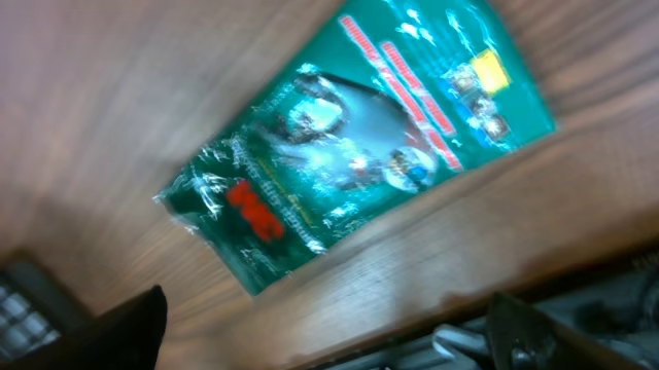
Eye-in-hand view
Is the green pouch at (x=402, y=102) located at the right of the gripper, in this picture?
yes

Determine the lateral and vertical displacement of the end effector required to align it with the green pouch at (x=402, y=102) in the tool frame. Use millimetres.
right: 49 millimetres and up: 29 millimetres

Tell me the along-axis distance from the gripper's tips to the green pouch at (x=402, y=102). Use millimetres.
152 millimetres

